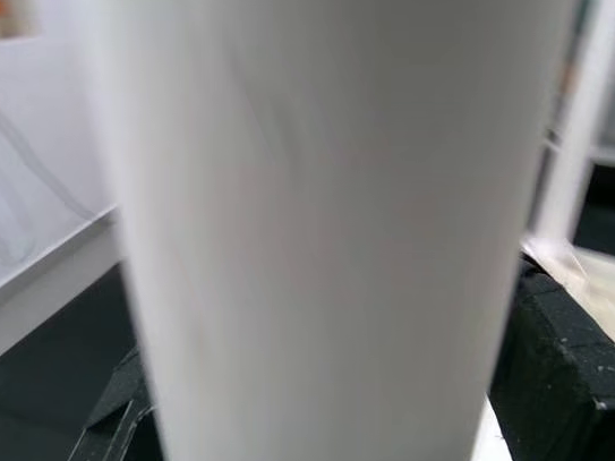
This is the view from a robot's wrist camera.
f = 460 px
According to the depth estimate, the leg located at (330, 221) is forty-eight millimetres from the camera.
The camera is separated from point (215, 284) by fifty-four millimetres.
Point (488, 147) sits forty-seven millimetres from the camera.
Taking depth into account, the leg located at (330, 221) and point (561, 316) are forty-three millimetres apart.
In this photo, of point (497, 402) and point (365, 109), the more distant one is point (497, 402).
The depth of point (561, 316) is sixty-eight millimetres.
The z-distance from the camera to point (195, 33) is forty-four millimetres.
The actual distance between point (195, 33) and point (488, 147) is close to thirty-two millimetres.
